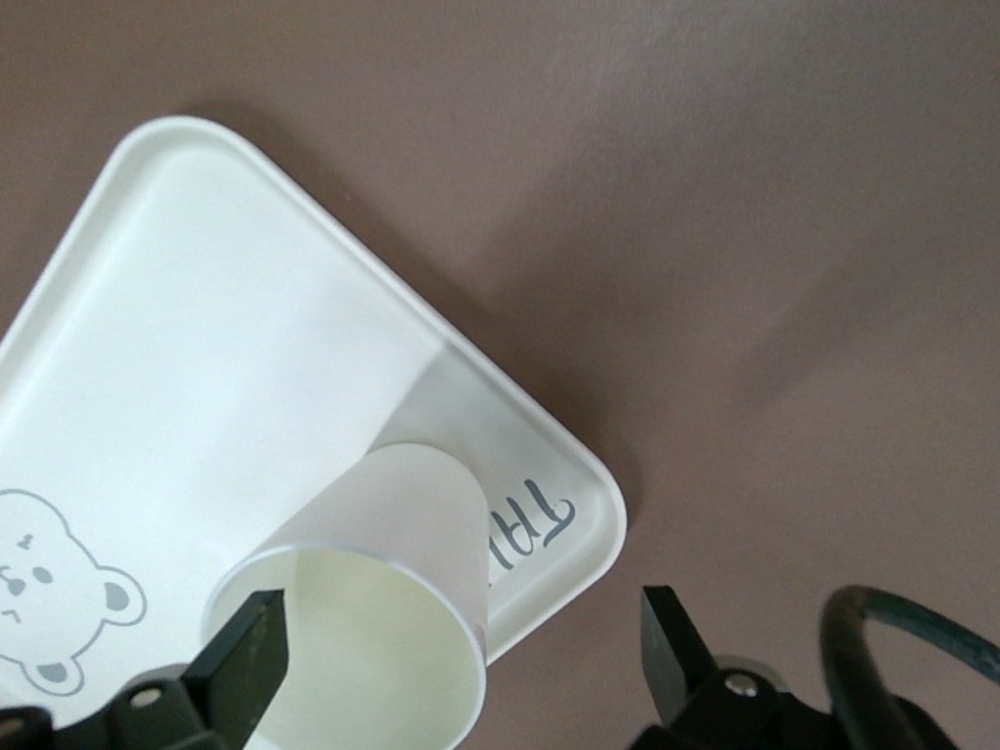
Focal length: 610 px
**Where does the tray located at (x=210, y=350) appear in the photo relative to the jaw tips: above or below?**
above

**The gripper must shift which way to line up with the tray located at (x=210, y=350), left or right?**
left

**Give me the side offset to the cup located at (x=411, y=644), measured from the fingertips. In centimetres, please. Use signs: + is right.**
-1.7

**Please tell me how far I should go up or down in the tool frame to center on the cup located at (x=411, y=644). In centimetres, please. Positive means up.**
-2.5

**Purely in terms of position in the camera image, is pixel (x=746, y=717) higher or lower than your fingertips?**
lower

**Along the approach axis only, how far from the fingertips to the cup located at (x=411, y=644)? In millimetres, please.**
19

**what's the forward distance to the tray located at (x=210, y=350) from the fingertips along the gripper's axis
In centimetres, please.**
7.0

